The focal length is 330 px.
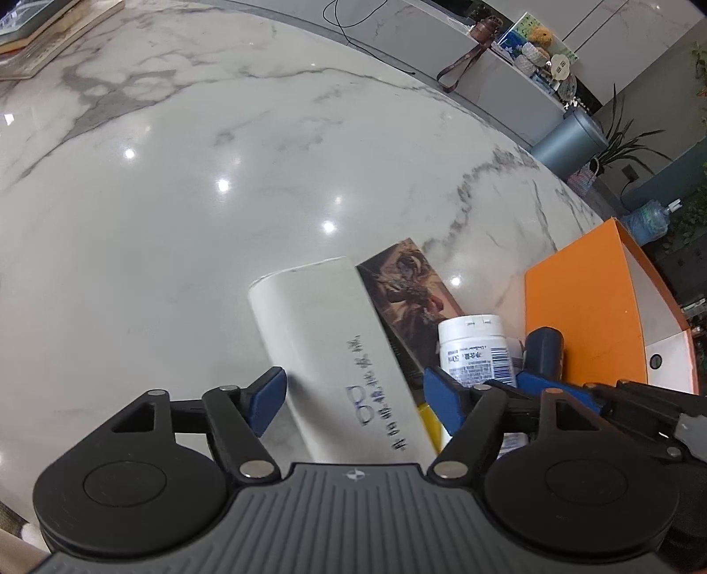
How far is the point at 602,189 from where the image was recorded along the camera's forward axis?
1.824 metres

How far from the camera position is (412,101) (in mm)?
356

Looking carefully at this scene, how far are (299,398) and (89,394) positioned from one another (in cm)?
11.8

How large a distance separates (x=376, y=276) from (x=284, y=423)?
102 mm

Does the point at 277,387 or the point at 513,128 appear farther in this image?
the point at 513,128

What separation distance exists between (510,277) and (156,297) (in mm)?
295

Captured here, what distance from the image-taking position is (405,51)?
1.227 m

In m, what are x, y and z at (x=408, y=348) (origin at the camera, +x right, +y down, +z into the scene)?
(0.031, 0.031, 0.191)

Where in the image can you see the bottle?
(475, 345)

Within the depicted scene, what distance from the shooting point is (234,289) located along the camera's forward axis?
0.610 feet

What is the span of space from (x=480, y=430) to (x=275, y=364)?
4.75 inches

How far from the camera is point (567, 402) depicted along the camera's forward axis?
79 mm

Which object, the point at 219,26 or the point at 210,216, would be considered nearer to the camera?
the point at 210,216

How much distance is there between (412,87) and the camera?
1.235ft

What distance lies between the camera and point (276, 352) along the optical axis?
167 mm

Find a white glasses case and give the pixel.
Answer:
[327,335]

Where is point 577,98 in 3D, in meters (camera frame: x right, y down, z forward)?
(1.272, -1.131, 1.315)

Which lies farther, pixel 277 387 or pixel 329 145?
pixel 329 145

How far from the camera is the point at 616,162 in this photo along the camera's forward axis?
1.609m
